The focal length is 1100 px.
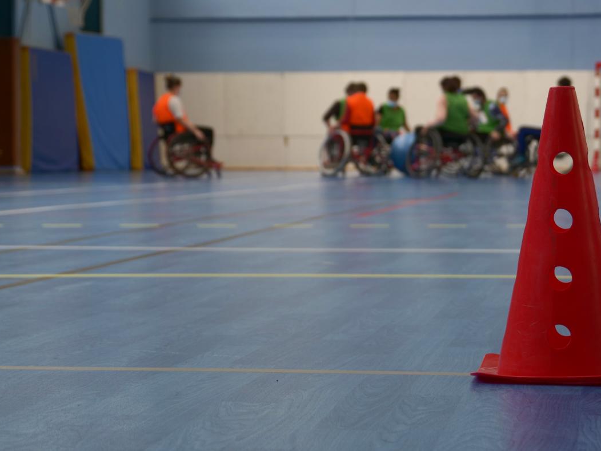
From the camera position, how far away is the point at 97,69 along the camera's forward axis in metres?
22.0

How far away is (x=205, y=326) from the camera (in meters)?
3.38

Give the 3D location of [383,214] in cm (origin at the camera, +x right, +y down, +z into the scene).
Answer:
(64, -8, 855)

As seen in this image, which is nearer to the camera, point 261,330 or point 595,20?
point 261,330

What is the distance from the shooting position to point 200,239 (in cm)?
647

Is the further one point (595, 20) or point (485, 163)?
point (595, 20)

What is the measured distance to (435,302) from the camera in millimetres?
3880

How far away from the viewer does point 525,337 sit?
2583 mm

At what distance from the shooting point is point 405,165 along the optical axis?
1637 centimetres

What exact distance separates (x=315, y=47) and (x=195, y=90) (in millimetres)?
2990

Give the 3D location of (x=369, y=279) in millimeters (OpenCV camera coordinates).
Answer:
(289, 224, 4565)

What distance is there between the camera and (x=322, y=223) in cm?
775

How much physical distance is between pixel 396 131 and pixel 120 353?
1482 cm

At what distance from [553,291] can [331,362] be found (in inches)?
23.4

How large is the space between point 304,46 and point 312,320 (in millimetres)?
22453

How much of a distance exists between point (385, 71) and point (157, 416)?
2332cm

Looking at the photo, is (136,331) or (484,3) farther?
(484,3)

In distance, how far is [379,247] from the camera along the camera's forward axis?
596 centimetres

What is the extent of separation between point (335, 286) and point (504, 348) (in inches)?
69.8

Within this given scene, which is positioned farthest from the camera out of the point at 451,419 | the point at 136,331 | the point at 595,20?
the point at 595,20

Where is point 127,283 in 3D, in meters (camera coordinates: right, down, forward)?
(-0.70, 0.23, 4.45)

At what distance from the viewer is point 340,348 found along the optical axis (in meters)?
2.99

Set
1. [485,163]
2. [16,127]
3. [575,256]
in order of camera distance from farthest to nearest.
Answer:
[16,127] > [485,163] > [575,256]
